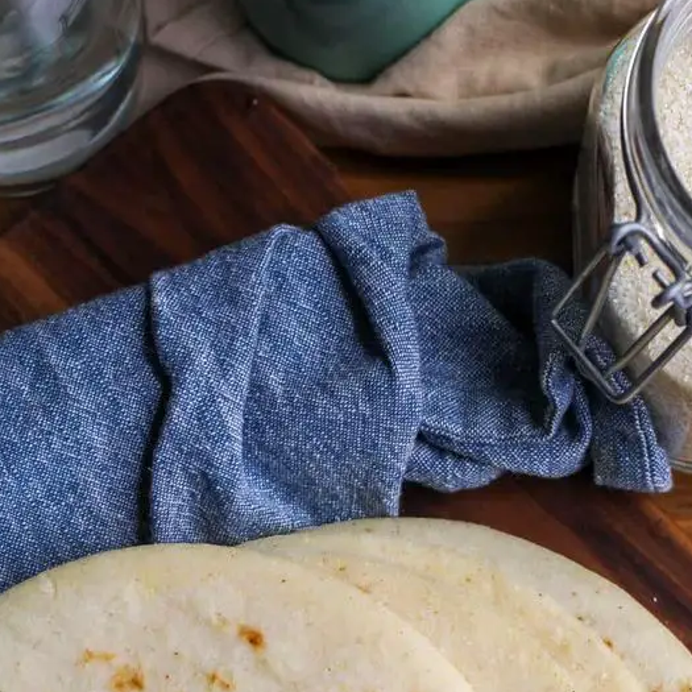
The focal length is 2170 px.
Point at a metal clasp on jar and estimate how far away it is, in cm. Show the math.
Position in the image: (667, 302)
Edge pixels: (608, 398), (655, 233)
Size in pixels = √((655 - 608)² + (398 - 233)²) = 172 px
Physical size ≈ 4.2 cm
Depth = focal length · physical size / size in pixels = 2170 · 4.2 / 172 = 53.0 cm
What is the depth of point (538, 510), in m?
0.60
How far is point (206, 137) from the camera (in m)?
0.63
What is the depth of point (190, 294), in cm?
58.3
